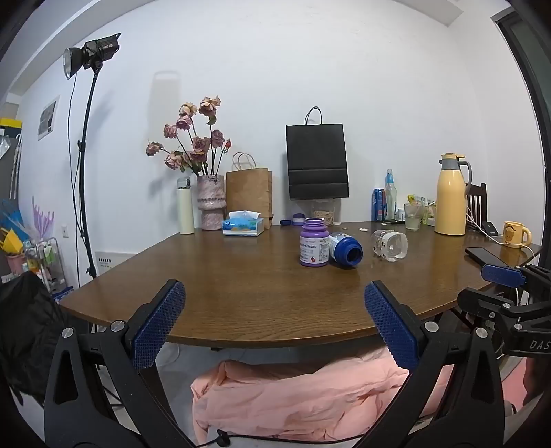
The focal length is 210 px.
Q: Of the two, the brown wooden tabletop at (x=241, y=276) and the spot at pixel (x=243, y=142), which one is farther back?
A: the spot at pixel (x=243, y=142)
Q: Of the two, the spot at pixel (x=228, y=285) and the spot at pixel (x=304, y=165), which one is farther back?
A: the spot at pixel (x=304, y=165)
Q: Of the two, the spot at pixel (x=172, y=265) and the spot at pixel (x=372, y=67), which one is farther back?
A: the spot at pixel (x=372, y=67)
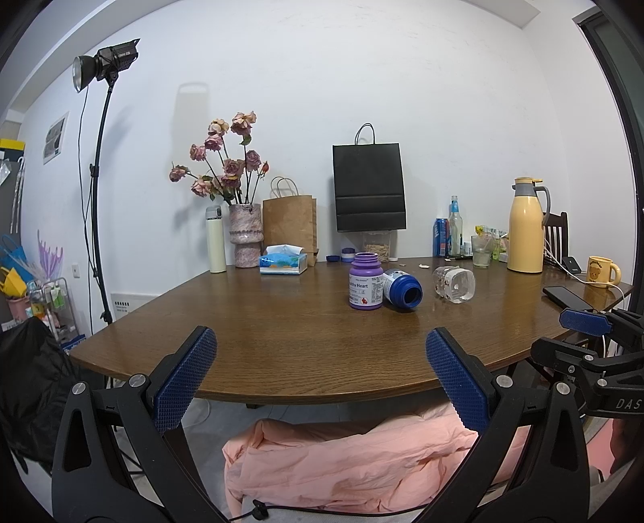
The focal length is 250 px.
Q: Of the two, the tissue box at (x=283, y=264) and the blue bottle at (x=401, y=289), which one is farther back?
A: the tissue box
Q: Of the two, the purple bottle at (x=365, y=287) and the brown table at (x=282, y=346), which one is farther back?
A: the purple bottle
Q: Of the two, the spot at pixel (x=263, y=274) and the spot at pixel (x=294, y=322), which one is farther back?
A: the spot at pixel (x=263, y=274)
